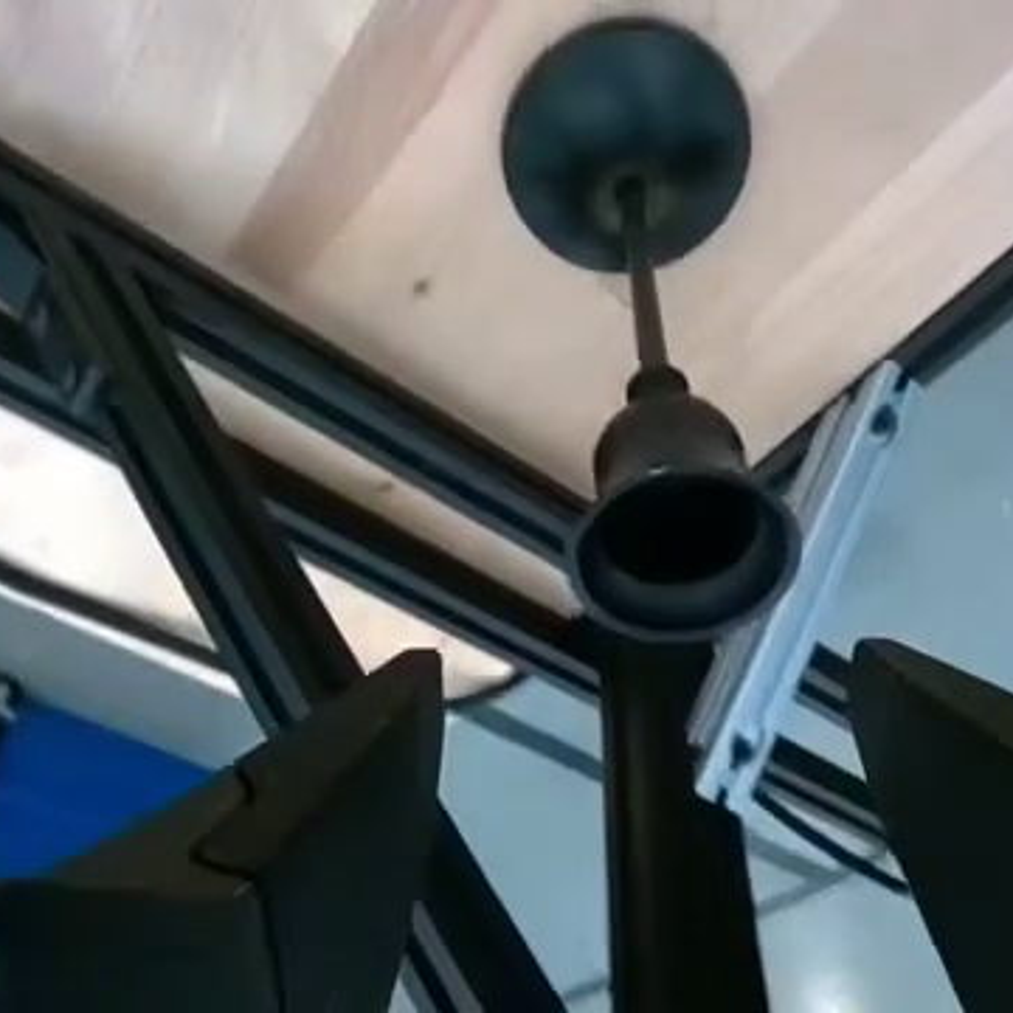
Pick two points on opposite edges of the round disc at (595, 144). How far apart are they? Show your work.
Physical size ≈ 7.0 cm
Edge pixels: (501, 152), (748, 133)
Apparent size = √((748 − 501)² + (152 − 133)²) = 248 px
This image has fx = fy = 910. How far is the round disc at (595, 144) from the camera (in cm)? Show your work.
Depth = focal length × physical size / apparent size = 910 × 7.0 / 248 = 25.7 cm
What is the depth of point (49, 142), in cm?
26.8
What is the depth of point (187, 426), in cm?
25.3
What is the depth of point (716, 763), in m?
0.287
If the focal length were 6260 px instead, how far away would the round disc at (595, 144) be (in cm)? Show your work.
Depth = focal length × physical size / apparent size = 6260 × 7.0 / 248 = 176.7 cm
